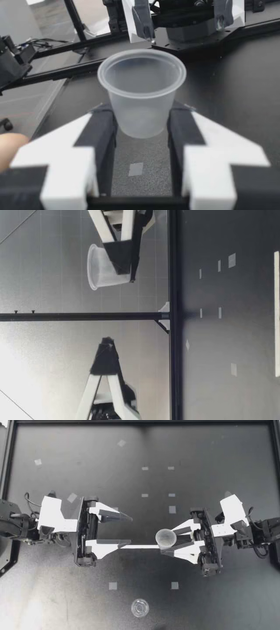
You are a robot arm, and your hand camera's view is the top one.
How far is the point at x=258, y=101 from me, looking through this camera? Roughly is fine.
40 cm
depth from camera for the point at x=193, y=33
Roughly is fine.
55 cm
Quick sanity check: the point at x=266, y=92 more than 60 cm out from the camera?
nope
Find the real distance, not the image one, between the point at x=250, y=106 and the point at x=44, y=62. Roughly is fine.
66 cm
Less than 47 cm from the camera: is that where the point at x=122, y=182 is?
yep
Which of these is closer to the viewer: the point at x=44, y=62 or the point at x=250, y=106?
the point at x=250, y=106
How far would I have to move to get from the point at x=191, y=144 to the point at x=193, y=33 in a straight line? Roughly is fine.
51 cm
Give me the direct distance from the point at x=122, y=182 to the point at x=258, y=101. Roughly is fine.
22 cm
